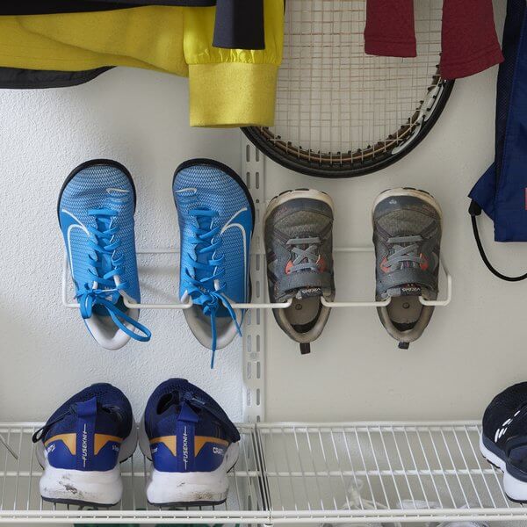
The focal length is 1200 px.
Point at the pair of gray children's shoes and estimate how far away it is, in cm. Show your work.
Location: (314, 260)
Opposite edges: (267, 263), (437, 258)
Apparent size = sqrt((437 - 267)^2 + (263 - 258)^2) = 170 px
Physical size: about 19.7 cm
Depth = focal length * physical size / apparent size = 1200 * 19.7 / 170 = 139.1 cm
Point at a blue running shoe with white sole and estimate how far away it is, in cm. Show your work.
Location: (212, 249)
Opposite edges: (207, 159), (212, 364)
Apparent size = sqrt((212 - 207)^2 + (364 - 159)^2) = 205 px
Physical size: about 23.8 cm
Depth = focal length * physical size / apparent size = 1200 * 23.8 / 205 = 139.3 cm
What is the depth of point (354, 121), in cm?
141.4
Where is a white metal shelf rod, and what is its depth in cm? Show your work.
Location: (265, 305)
Opposite edges: (62, 289), (450, 286)
Apparent size = sqrt((450 - 62)^2 + (289 - 286)^2) = 388 px
Physical size: about 43.8 cm
Depth = focal length * physical size / apparent size = 1200 * 43.8 / 388 = 135.5 cm
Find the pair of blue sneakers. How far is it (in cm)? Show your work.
Location: (114, 438)
Opposite edges: (37, 451), (237, 443)
Apparent size = sqrt((237 - 37)^2 + (451 - 443)^2) = 200 px
Physical size: about 22.8 cm
Depth = focal length * physical size / apparent size = 1200 * 22.8 / 200 = 136.8 cm
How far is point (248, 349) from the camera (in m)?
1.50
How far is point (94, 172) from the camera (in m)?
1.39
